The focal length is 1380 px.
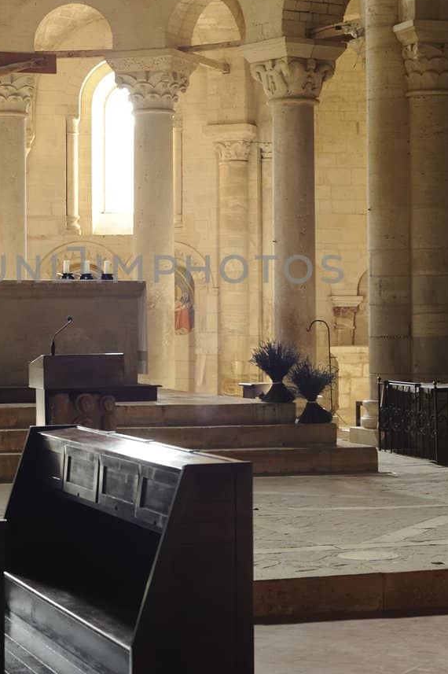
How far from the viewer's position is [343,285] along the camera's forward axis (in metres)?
24.6

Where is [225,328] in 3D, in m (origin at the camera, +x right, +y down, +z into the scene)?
(0.03, -0.15, 24.27)

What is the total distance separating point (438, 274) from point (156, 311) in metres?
4.82

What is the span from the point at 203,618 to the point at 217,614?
0.05 metres

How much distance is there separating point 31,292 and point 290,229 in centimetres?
498

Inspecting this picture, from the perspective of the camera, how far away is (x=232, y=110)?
24218mm

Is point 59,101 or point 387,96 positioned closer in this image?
point 387,96

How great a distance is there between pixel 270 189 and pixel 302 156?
6595mm

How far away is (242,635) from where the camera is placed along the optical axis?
469cm

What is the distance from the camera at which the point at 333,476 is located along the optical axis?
12.5 metres

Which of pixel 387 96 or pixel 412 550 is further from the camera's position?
pixel 387 96

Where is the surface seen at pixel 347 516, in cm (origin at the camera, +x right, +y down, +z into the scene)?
(86, 124, 973)

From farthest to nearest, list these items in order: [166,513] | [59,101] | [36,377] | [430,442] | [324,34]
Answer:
[59,101]
[324,34]
[430,442]
[36,377]
[166,513]

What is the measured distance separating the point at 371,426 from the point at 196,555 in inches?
453

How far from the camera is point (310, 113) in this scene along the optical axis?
18.3 m

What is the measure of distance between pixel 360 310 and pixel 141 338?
10.5m

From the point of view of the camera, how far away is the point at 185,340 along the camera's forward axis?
2463 cm

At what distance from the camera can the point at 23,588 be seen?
19.6 feet

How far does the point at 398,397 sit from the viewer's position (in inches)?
594

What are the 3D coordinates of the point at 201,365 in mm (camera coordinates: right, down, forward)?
(-398, 498, 24443)

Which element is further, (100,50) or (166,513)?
(100,50)

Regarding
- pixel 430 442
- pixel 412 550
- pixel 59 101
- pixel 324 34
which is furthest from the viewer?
pixel 59 101

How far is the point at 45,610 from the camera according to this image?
5706mm
